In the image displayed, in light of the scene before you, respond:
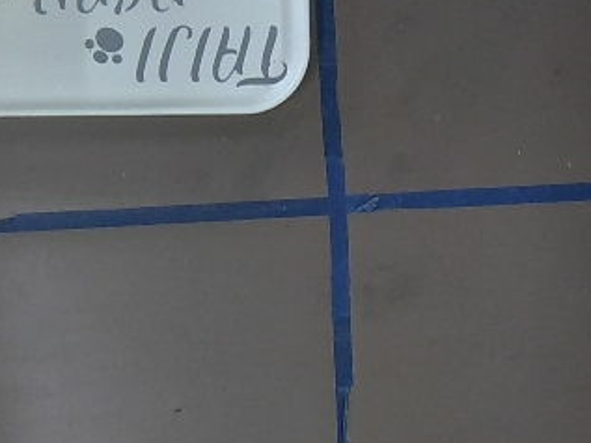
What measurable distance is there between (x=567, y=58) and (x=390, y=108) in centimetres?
10.0

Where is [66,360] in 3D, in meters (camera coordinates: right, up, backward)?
(-0.125, -0.076, -0.476)

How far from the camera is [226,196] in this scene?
0.473 metres

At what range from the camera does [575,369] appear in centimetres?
47.7

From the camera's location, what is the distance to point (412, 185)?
1.550ft

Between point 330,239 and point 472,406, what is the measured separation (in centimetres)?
12.3

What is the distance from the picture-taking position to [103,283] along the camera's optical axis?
0.475 metres

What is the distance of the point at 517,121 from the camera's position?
0.471 metres

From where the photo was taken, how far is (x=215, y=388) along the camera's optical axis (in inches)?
18.81

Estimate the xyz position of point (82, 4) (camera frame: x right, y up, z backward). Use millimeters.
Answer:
(-113, 115, -467)

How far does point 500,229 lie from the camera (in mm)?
473

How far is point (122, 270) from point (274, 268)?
0.083 m

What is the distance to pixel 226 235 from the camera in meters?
0.474

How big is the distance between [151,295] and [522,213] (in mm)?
208

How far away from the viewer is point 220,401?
1.568 ft

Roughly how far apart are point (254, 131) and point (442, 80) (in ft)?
0.346

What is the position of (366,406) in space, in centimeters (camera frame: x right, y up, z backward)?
(3.9, -10.3, -47.9)
